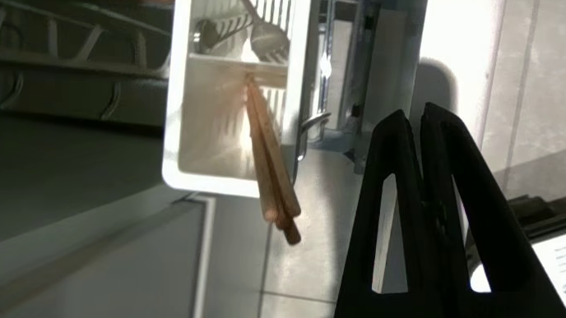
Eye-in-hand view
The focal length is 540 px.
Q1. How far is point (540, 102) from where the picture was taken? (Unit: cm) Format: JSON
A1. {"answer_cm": 84.1}

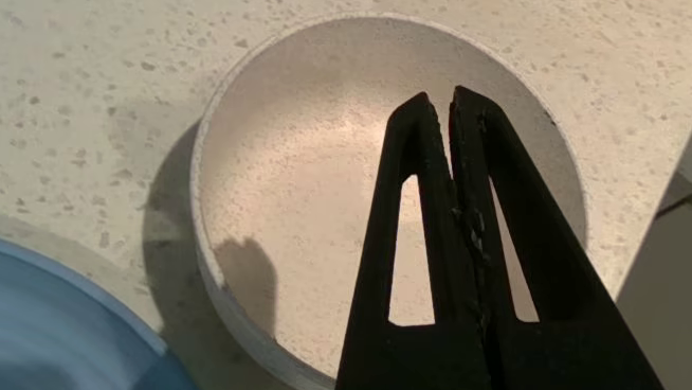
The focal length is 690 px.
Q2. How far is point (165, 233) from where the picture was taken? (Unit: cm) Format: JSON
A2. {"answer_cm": 22.8}

